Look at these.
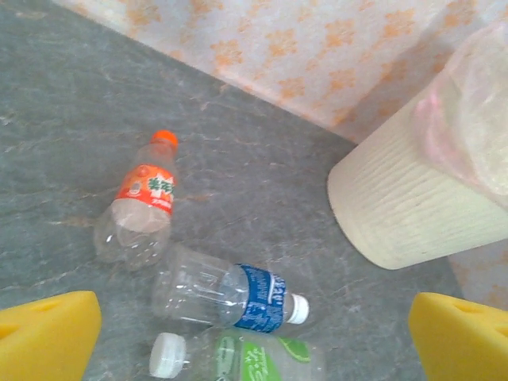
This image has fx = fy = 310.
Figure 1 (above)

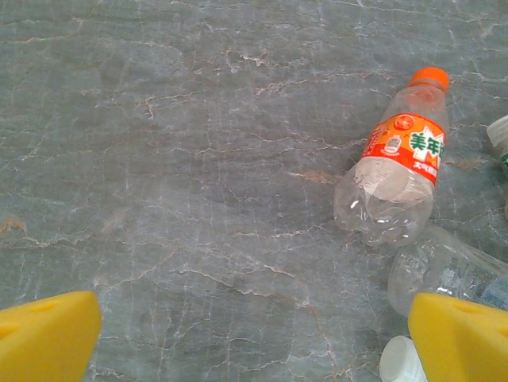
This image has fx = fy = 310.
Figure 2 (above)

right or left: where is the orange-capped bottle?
Right

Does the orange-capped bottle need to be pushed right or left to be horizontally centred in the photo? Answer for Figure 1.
Right

